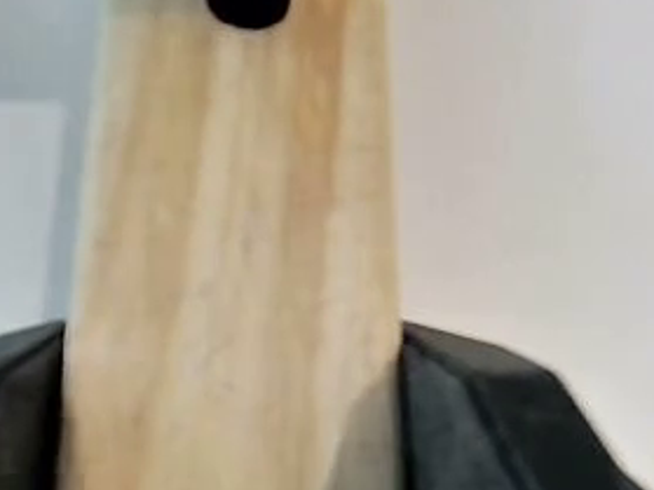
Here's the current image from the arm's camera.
the point at x=158, y=305 depth from viewpoint: 3 in.
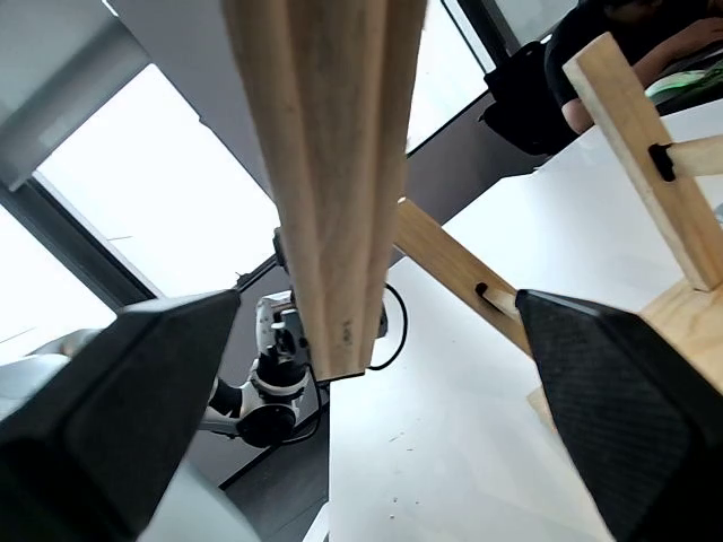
the point at x=377, y=478 depth from viewpoint: 15 in.
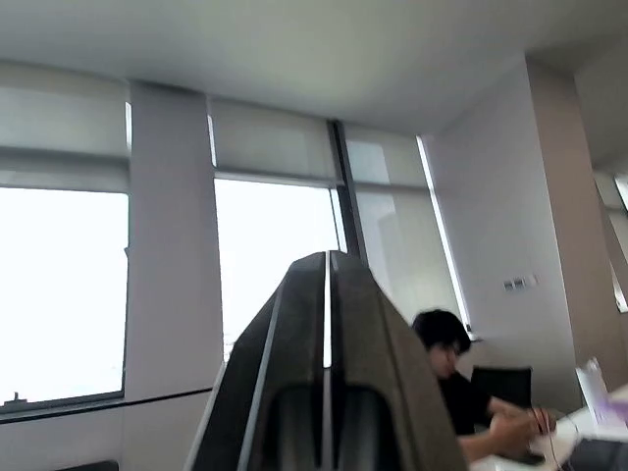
the point at x=442, y=436 depth from viewpoint: 2 in.
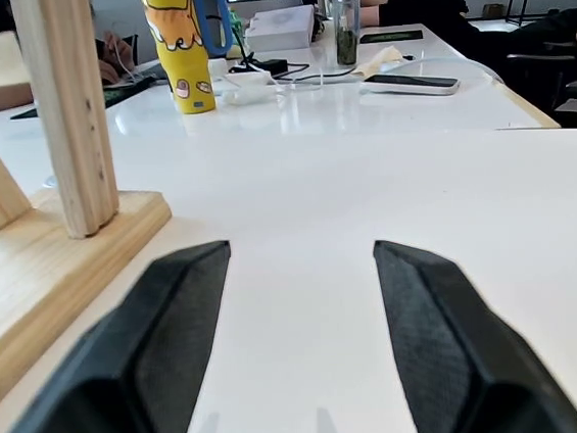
the point at x=322, y=303 depth from viewpoint: 7 in.
